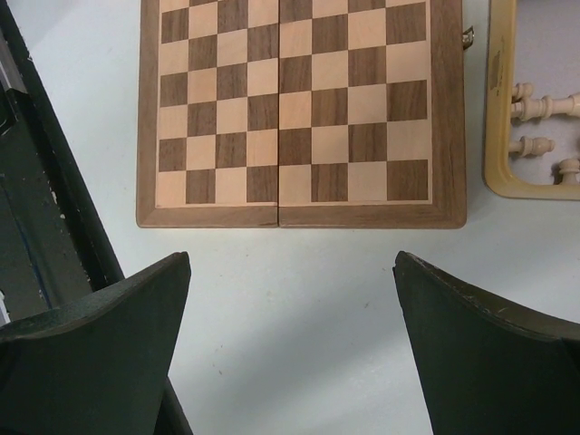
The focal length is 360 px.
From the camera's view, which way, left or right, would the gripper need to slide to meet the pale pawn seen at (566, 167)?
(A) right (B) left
A
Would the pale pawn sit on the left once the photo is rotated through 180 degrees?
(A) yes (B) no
A
